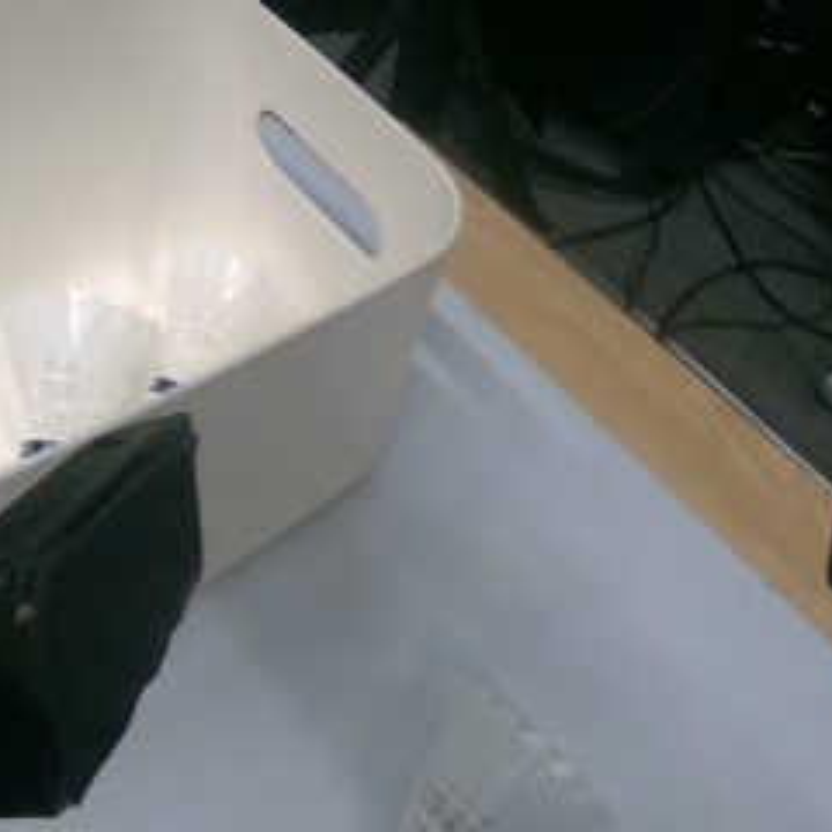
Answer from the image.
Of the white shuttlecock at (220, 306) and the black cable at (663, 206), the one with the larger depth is the black cable.
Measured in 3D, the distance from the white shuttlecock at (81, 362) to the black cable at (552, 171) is 139 cm.
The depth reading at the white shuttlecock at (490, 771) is 24 cm.
